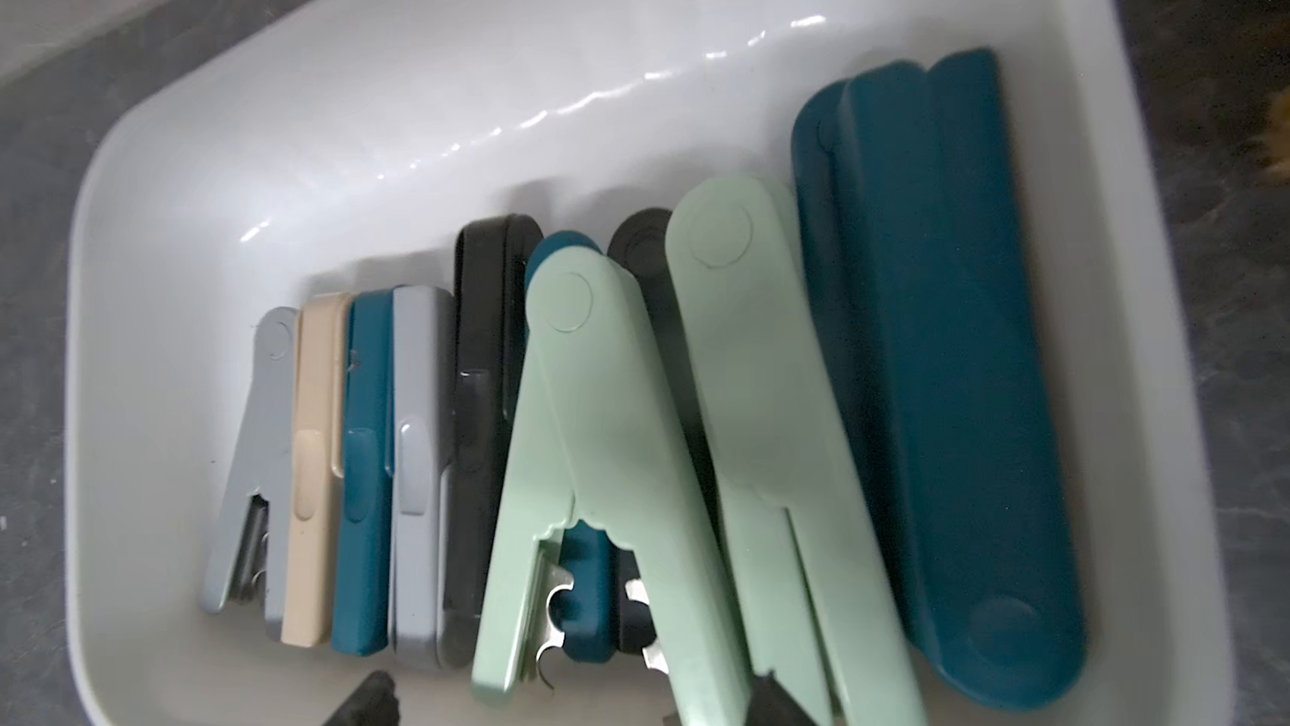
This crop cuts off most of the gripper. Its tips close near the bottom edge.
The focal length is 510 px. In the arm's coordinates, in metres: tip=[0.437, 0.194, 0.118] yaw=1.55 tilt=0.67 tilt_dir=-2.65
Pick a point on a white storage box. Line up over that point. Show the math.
White storage box: at (551, 84)
Where the gripper would land: (646, 625)
Gap right in the picture ~ -0.042 m
Gap up in the picture ~ 0.176 m
Picture right, in the arm's axes = (cos(yaw), sin(yaw)) = (cos(1.55), sin(1.55)) = (0.021, 1.000)
Picture up, in the arm's axes = (-sin(yaw), cos(yaw)) = (-1.000, 0.021)
Move = gap right * picture right + gap up * picture up = -0.042 * (0.021, 1.000) + 0.176 * (-1.000, 0.021) = (-0.177, -0.038) m
Goal = tip + move = (0.437, 0.194) + (-0.177, -0.038) = (0.260, 0.156) m
Length of the move = sqrt((-0.177)**2 + (-0.038)**2) = 0.181 m
Lined up before the move (within 0.02 m)? 0.181 >= 0.02, so no
